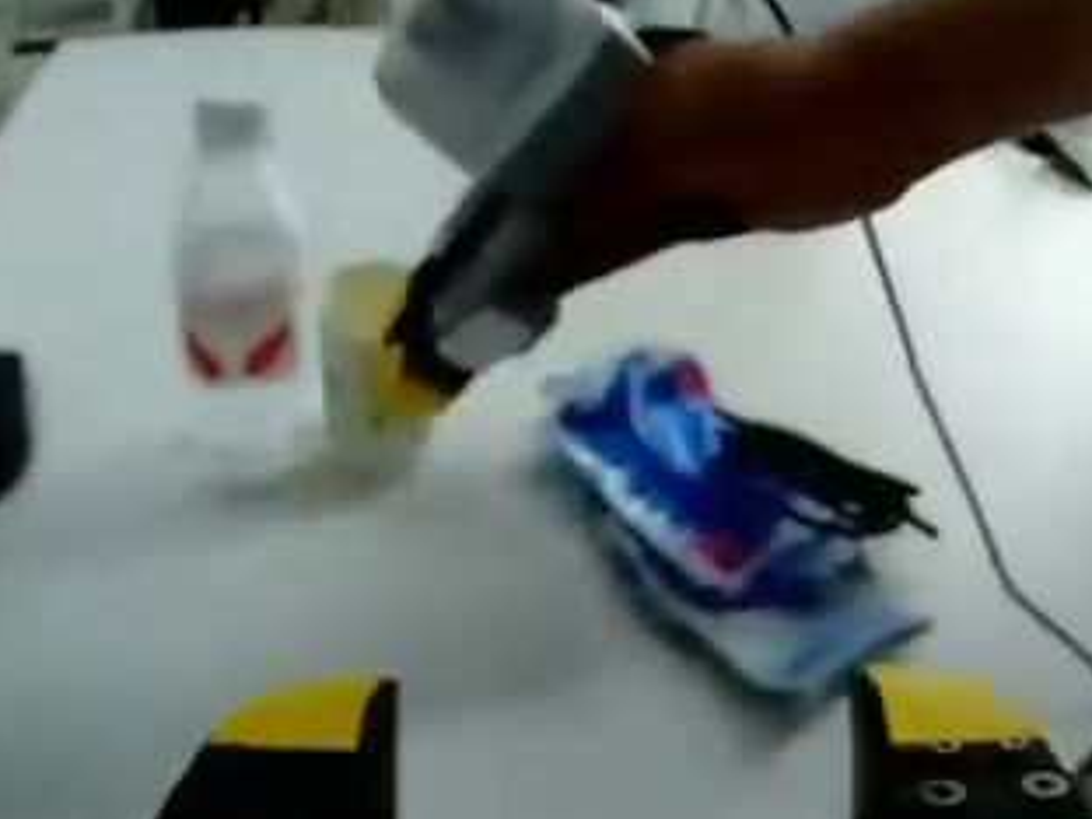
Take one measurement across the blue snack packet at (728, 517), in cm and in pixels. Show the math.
Real size ≈ 8.8 cm
Edge pixels: (638, 601), (780, 471)
Apparent size = √((780 - 638)² + (601 - 471)²) = 193 px
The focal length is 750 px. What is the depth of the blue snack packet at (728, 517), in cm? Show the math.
Distance from the camera = focal length · real size / apparent size = 750 · 8.8 / 193 = 34.2 cm
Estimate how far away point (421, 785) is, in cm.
22.6
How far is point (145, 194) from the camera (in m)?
0.49
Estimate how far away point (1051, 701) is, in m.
0.31
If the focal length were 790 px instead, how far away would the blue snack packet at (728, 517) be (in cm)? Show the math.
Distance from the camera = focal length · real size / apparent size = 790 · 8.8 / 193 = 36.0 cm
